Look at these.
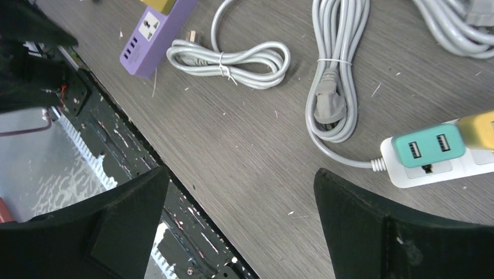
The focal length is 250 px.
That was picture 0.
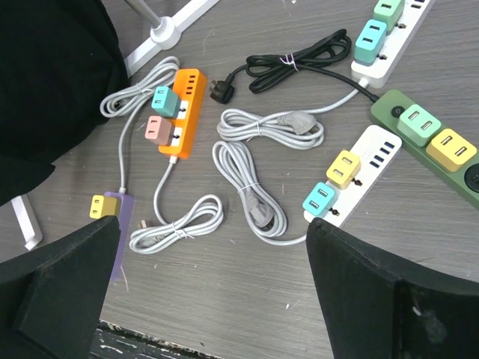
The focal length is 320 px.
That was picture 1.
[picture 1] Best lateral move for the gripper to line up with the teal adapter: left.
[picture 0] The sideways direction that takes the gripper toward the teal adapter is right.
